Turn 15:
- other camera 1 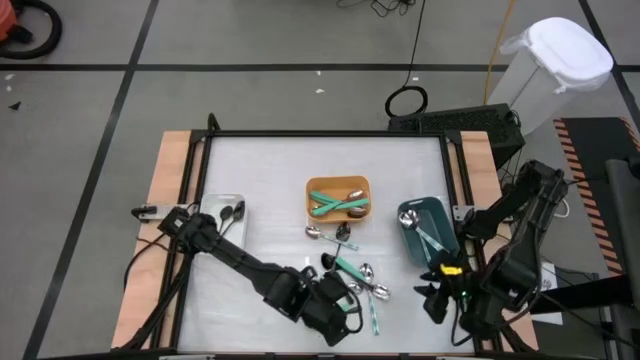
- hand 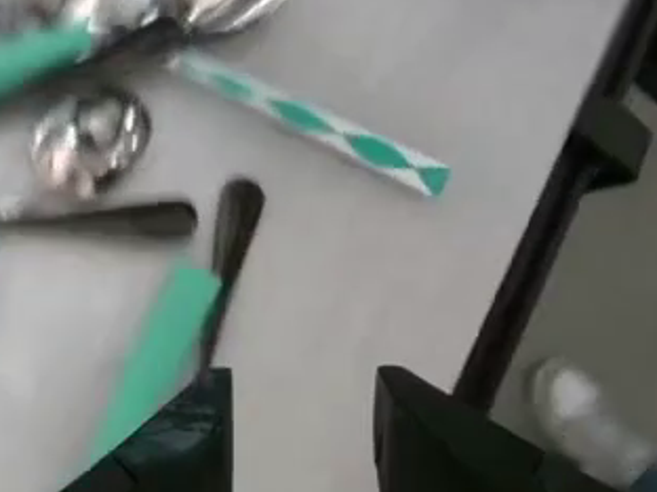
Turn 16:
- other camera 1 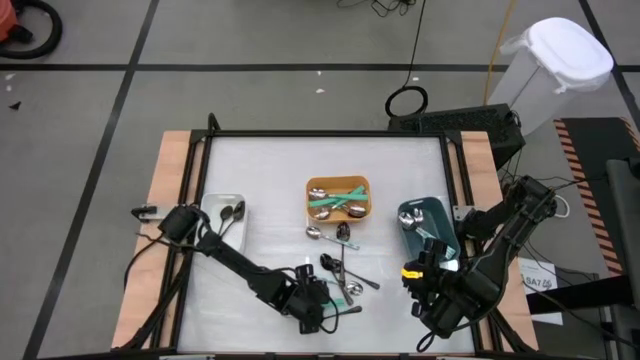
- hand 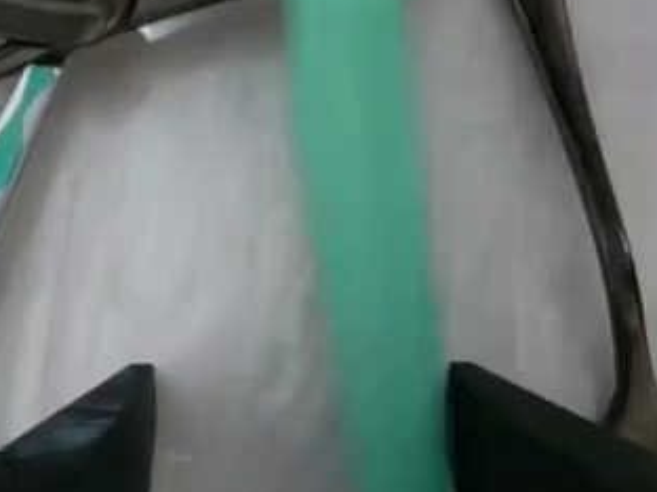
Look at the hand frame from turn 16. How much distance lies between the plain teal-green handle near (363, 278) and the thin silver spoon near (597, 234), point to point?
4.1 centimeters
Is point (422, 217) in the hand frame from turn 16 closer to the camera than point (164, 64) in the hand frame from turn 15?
yes
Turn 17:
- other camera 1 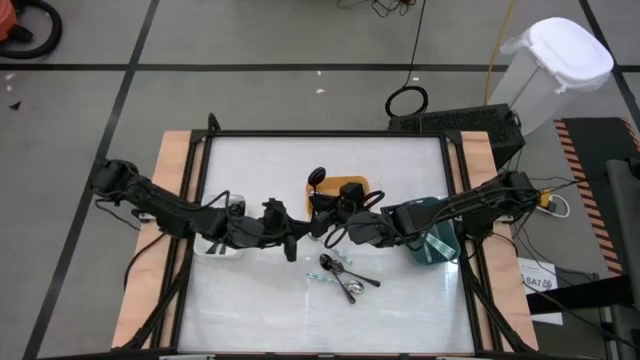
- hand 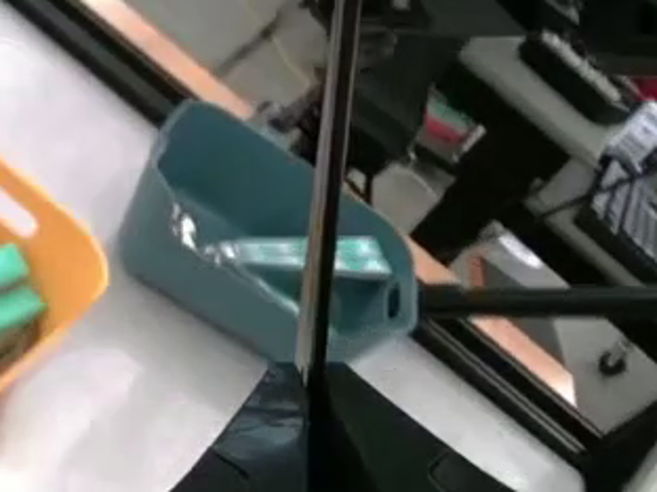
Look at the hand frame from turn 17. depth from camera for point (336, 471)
8.1 centimeters
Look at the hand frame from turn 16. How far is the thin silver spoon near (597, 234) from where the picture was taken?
12.0 centimeters
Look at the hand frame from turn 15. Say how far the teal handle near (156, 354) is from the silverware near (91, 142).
8.3 centimeters
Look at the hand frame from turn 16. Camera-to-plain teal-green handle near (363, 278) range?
10.7 centimeters
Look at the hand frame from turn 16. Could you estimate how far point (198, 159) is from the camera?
11.5 centimeters
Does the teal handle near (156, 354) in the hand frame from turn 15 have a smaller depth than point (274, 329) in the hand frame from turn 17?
yes
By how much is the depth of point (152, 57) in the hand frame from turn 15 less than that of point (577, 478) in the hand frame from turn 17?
35.6 centimeters
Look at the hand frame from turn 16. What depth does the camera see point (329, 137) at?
11.1 centimeters
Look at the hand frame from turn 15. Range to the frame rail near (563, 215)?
32.7 centimeters
